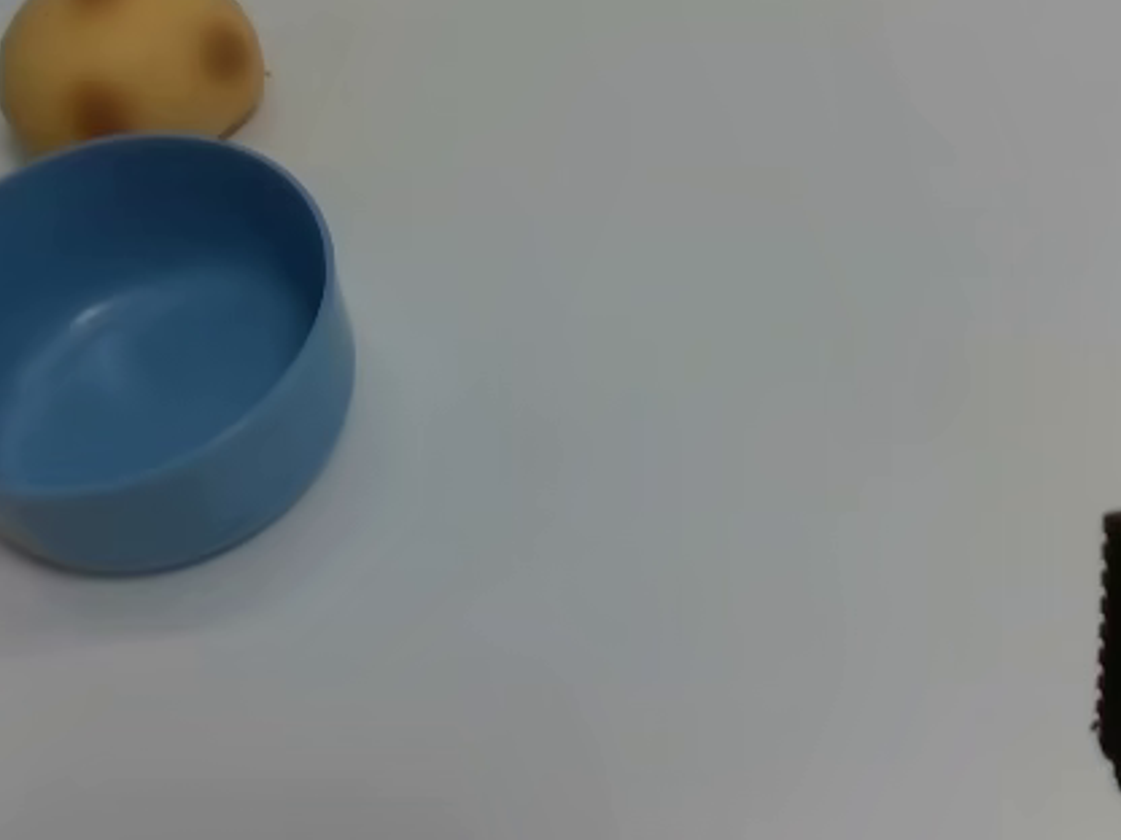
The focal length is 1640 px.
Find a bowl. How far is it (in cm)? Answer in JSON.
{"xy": [117, 359], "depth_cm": 45.6}
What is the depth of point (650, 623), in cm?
40.1
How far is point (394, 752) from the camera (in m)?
0.383
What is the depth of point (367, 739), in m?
0.385
